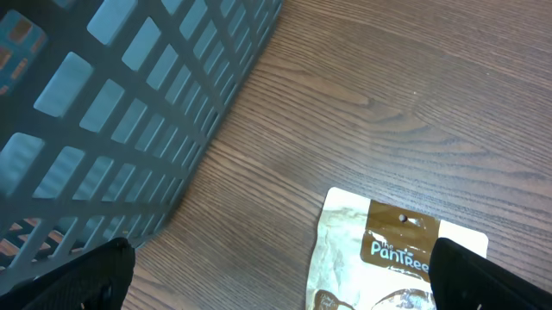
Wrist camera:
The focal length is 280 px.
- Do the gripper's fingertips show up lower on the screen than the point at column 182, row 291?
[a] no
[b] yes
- a
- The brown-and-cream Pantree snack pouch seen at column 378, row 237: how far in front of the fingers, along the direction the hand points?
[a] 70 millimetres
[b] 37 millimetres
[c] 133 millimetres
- c
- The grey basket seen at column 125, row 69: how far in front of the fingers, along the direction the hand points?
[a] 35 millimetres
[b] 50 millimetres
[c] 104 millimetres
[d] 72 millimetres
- d
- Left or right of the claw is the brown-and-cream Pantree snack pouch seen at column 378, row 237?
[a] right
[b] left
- a
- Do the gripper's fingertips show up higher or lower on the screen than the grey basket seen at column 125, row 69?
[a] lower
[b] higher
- a
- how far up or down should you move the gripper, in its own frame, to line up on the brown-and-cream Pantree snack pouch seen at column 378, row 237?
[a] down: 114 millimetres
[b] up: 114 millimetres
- a
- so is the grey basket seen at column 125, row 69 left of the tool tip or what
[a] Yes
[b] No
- a
